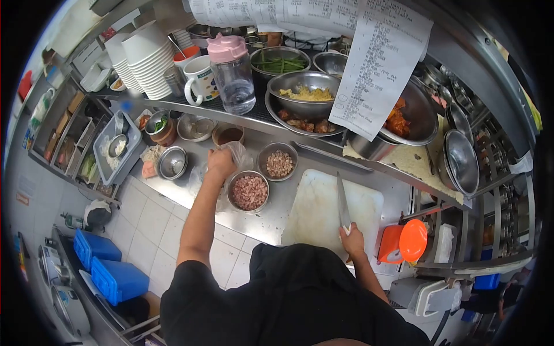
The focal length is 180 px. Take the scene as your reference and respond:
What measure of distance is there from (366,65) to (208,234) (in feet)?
1.638

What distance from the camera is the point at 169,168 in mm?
752

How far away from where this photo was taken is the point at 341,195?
0.684 m

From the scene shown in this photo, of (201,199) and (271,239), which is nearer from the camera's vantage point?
(201,199)

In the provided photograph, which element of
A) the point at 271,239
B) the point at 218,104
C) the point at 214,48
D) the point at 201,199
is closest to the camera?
the point at 214,48

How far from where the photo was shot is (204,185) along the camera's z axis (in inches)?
19.23

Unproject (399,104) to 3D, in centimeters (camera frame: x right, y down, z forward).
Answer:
(23.3, -13.4, 25.5)

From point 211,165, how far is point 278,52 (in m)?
0.401

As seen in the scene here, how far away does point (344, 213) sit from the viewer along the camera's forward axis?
0.665 metres

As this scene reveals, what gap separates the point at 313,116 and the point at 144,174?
2.951 feet

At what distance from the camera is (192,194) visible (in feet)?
2.093

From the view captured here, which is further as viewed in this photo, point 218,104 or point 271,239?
point 271,239

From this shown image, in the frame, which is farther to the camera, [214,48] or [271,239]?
[271,239]

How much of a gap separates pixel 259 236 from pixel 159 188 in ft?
1.946

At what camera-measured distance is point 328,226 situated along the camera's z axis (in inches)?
25.95

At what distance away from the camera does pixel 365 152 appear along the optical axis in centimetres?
33.7

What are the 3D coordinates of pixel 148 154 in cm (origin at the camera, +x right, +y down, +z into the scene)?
(-69.4, -11.1, 77.7)

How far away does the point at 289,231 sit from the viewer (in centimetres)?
67.2

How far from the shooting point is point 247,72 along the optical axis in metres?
0.304

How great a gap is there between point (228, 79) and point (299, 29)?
0.811 feet

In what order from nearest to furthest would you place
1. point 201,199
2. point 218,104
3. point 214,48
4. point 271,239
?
point 214,48 → point 218,104 → point 201,199 → point 271,239

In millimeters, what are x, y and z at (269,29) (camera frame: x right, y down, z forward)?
(-8, -187, 171)

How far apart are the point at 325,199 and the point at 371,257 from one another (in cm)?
33.9
